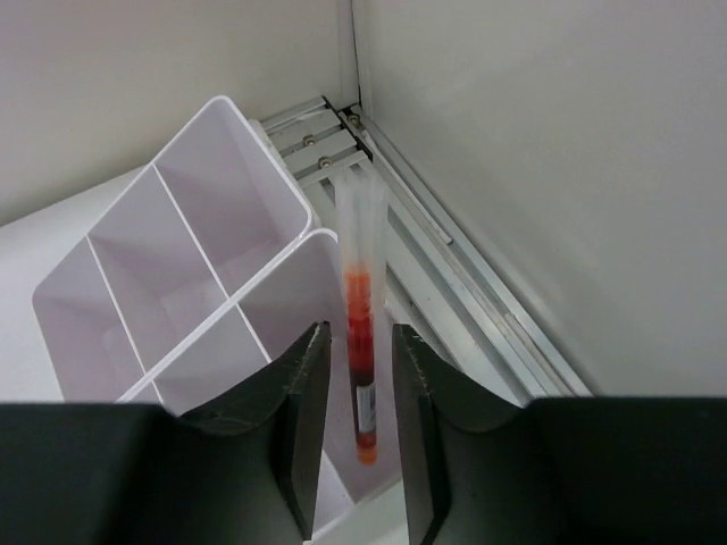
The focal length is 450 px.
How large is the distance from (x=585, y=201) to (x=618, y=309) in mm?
72

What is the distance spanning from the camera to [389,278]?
0.35m

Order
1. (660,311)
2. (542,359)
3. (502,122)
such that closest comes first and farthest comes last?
(660,311)
(502,122)
(542,359)

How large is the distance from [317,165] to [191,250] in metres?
0.16

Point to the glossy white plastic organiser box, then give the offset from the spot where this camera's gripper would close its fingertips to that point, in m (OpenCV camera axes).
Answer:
(250, 193), offset (-0.068, -0.069, 0.132)

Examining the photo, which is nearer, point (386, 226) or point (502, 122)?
point (502, 122)

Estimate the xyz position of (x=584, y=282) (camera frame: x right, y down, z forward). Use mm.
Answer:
(145, 7, 287)

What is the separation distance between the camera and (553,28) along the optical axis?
0.707ft

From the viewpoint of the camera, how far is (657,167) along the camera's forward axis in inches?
8.01

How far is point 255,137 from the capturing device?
0.20 m

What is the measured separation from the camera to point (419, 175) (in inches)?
16.36

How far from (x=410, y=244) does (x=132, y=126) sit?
24.2 cm

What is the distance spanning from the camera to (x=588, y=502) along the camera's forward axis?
0.096 feet

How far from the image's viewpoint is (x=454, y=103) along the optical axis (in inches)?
12.49

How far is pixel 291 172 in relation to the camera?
39.1 cm

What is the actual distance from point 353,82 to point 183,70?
0.552 feet

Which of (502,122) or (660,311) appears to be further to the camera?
(502,122)

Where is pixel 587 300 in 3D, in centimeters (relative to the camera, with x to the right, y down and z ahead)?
(15.0, 2.0, 29.2)
